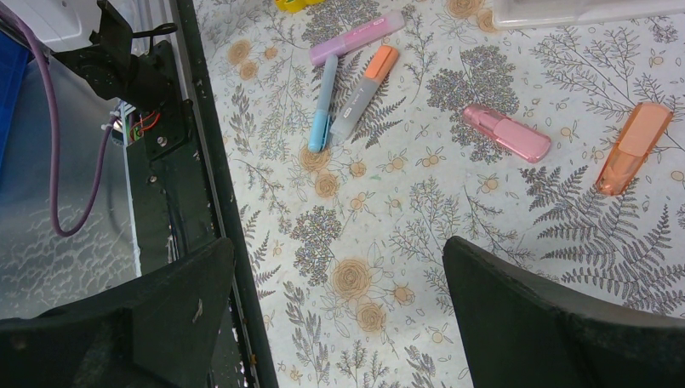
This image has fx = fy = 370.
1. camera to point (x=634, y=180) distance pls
30.6 cm
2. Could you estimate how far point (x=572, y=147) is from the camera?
33.1 cm
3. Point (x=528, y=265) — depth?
31.7 cm
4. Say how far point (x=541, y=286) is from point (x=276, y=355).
34.0 cm
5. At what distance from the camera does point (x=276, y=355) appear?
37.6 cm
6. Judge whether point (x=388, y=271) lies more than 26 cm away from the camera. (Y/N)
Y
